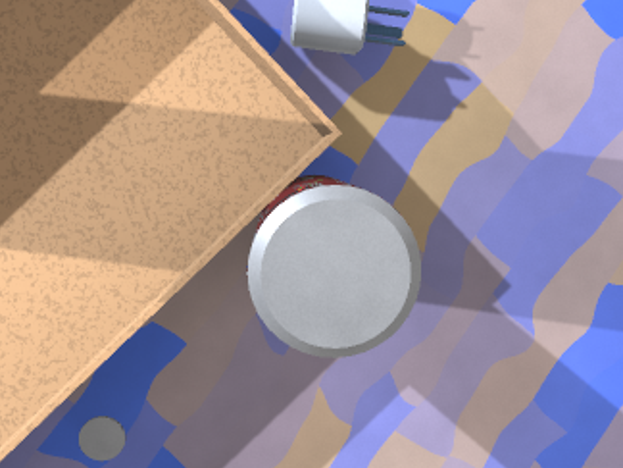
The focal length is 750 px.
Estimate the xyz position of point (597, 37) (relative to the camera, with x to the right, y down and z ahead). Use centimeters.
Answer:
(13.7, -9.4, 35.2)

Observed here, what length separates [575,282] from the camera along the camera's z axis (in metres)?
0.36

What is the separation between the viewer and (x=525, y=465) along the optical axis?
373 millimetres

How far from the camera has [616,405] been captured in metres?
0.37

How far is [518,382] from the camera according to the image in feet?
1.21

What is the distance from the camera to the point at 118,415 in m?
0.36

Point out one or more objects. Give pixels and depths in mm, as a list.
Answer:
- coin [102, 438]: 360 mm
- charger [339, 20]: 312 mm
- can [333, 268]: 223 mm
- bin [35, 164]: 344 mm

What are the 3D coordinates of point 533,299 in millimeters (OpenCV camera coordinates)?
(110, 32, 364)

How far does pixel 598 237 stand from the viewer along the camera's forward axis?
0.36 meters

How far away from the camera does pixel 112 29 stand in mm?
340

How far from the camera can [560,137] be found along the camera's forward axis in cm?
35.7
